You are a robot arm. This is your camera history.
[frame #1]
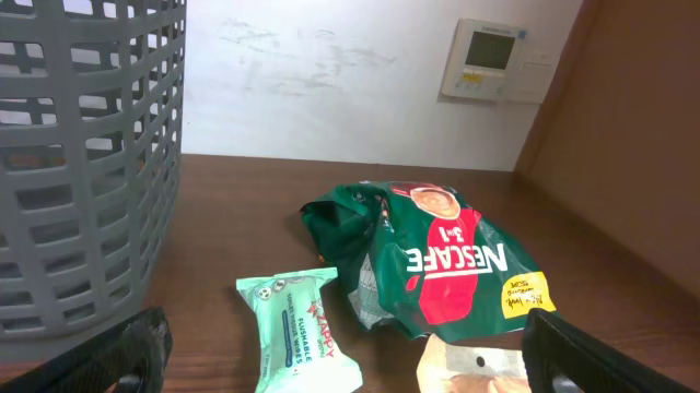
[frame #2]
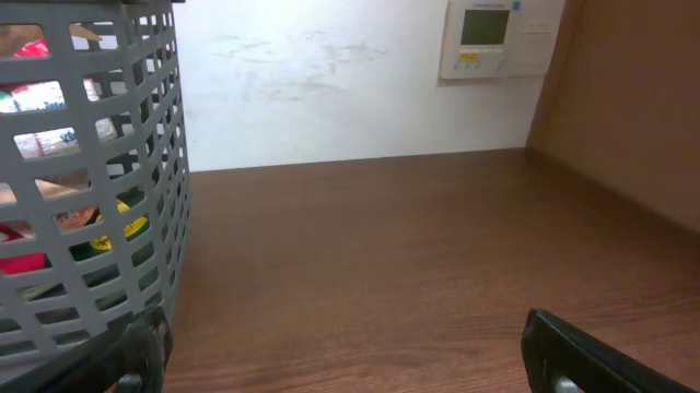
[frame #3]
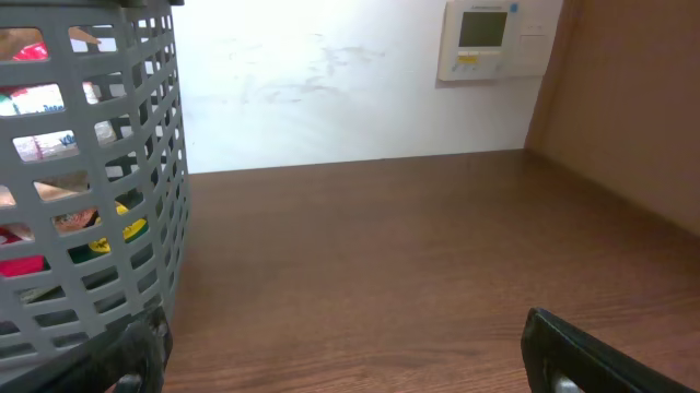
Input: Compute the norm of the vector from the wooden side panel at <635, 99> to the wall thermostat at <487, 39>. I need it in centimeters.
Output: 23.7 cm
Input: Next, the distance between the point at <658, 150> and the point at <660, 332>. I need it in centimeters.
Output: 30.3 cm
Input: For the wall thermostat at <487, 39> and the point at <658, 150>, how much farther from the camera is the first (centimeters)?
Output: 9.3 cm
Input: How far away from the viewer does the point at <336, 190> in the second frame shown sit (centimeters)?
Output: 54.2 cm
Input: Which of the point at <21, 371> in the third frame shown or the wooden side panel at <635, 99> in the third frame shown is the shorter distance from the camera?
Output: The point at <21, 371> in the third frame shown
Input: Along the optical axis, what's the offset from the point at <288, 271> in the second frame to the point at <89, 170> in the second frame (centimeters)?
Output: -19.2 cm
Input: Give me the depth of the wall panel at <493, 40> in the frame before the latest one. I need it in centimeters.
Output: 59.1 cm
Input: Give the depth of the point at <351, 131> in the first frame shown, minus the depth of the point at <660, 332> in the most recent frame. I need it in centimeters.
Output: 30.7 cm
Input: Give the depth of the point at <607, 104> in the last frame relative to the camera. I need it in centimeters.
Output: 56.1 cm
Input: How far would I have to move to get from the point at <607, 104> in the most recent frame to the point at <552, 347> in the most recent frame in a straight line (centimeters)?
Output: 63.2 cm
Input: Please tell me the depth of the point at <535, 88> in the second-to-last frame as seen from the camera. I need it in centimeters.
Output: 65.9 cm
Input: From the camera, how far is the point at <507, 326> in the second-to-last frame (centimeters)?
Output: 31.8 cm
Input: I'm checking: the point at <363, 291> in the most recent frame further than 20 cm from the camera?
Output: Yes
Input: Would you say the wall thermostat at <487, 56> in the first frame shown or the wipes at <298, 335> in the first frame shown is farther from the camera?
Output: The wall thermostat
